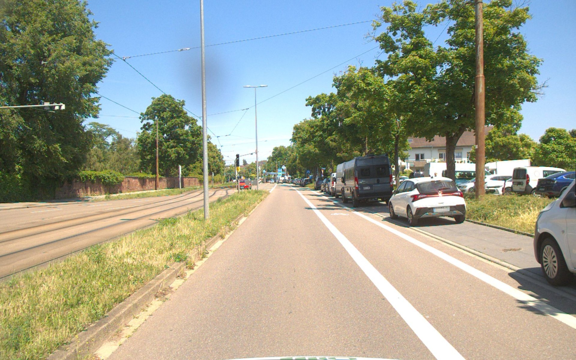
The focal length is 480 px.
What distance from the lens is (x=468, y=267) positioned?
8.57 metres

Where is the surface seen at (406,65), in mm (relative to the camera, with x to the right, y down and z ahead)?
(4906, -4566, 20840)

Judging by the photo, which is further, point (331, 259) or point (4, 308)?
point (331, 259)

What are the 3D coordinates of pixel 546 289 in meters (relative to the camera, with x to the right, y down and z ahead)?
(3.62, 1.52, 6.92)

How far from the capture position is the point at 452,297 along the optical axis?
642 centimetres

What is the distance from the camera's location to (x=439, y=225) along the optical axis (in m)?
15.2

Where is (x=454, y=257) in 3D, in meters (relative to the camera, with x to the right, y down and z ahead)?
(3.21, 1.52, 9.63)

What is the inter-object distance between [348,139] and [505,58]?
24.1 m

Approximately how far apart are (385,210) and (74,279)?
17.6m

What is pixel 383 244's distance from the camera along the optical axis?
1139 centimetres

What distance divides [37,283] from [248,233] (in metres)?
7.54

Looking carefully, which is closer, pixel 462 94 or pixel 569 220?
pixel 569 220

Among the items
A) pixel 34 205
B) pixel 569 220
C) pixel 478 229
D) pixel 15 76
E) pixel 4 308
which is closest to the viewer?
pixel 4 308

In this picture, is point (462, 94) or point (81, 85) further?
point (81, 85)

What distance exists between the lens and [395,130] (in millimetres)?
32706

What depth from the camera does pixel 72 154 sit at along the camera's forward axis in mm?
37177

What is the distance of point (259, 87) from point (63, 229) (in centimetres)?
3270

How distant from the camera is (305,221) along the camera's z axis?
17.8 meters

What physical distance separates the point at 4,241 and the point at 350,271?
35.6 ft

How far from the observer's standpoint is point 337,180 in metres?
36.2

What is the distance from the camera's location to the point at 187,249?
930cm

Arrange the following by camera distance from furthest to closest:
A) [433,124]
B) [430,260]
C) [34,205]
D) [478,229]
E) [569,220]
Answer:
[34,205], [433,124], [478,229], [430,260], [569,220]

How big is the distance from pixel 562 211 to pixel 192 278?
5.56 metres
